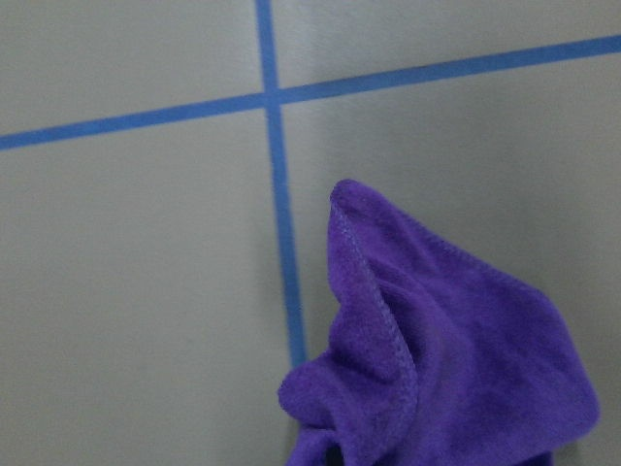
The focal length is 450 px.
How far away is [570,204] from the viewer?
246 mm

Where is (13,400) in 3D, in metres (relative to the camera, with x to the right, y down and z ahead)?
(-0.183, 0.104, 0.274)

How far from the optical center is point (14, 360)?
27.6cm

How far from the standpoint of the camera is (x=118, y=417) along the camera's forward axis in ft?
0.868

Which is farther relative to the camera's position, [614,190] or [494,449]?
[614,190]

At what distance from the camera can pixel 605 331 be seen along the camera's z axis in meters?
0.234

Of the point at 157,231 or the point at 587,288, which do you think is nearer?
the point at 587,288

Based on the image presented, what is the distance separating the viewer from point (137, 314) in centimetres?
26.9

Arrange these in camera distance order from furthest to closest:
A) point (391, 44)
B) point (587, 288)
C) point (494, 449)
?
point (391, 44) > point (587, 288) > point (494, 449)

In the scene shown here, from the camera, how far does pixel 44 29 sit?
0.947 feet

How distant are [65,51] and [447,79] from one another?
0.239 m

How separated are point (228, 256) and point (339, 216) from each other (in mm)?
72

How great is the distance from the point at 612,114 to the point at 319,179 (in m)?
0.168

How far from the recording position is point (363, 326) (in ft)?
0.713

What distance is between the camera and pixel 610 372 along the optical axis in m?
0.231

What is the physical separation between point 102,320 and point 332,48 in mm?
215

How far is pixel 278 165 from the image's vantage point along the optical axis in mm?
265

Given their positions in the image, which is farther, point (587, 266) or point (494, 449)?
point (587, 266)

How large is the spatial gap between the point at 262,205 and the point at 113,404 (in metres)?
0.148

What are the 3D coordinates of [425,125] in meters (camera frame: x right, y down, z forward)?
(0.066, -0.061, 0.257)

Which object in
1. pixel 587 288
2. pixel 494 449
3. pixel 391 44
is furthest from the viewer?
pixel 391 44

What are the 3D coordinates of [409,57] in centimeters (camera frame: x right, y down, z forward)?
(5.8, -10.2, 26.2)

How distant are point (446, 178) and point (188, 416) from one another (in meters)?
0.202
